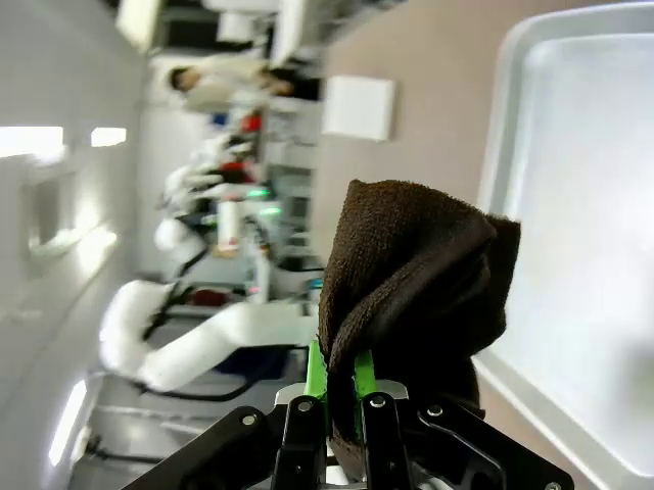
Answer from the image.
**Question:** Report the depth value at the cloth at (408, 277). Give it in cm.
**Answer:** About 11.7 centimetres from the camera.

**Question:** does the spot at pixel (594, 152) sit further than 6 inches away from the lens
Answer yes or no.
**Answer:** yes

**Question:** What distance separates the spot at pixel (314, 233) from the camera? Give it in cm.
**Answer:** It's roughly 106.3 centimetres from the lens.

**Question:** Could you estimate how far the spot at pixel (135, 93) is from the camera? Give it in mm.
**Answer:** About 4478 millimetres from the camera.

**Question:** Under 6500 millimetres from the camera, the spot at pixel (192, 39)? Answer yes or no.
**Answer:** yes

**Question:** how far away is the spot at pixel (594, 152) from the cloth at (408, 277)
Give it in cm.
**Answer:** Straight line: 25.5 centimetres.

